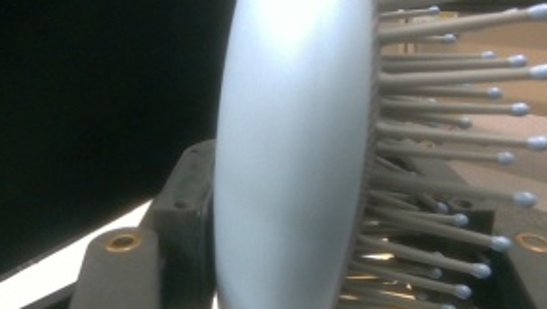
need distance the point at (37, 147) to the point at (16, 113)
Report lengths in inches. 4.3 in
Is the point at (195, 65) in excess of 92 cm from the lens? yes
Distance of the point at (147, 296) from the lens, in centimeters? 6.2 cm
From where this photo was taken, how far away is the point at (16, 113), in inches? 42.6 in
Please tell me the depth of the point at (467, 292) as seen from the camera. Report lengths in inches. 2.9 in
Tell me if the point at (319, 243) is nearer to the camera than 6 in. yes
